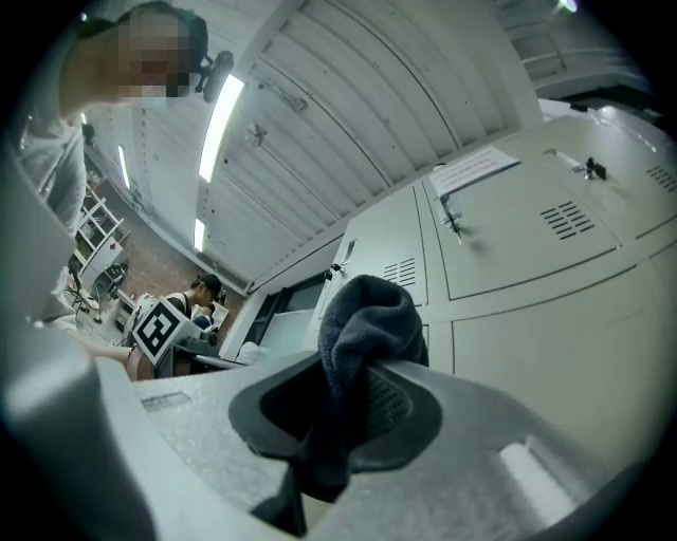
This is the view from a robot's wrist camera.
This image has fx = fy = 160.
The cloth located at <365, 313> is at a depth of 92 mm.
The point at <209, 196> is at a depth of 2177 mm.
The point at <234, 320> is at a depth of 4064 mm.
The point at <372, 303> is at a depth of 101 mm.
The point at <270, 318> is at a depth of 2941 mm.
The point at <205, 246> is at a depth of 3701 mm.
